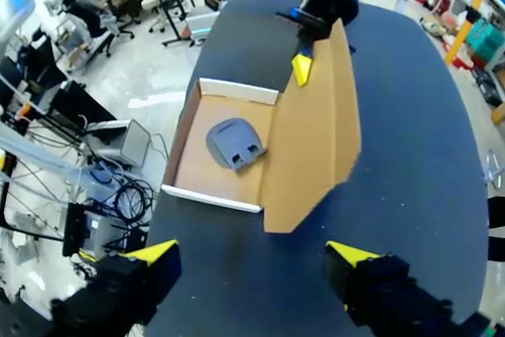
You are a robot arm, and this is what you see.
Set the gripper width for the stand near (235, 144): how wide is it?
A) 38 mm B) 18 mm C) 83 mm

C)

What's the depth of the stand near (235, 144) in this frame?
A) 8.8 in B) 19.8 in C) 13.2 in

C)

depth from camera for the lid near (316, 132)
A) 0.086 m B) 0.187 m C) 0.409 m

B)

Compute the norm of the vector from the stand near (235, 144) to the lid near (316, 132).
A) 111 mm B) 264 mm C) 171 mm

C)

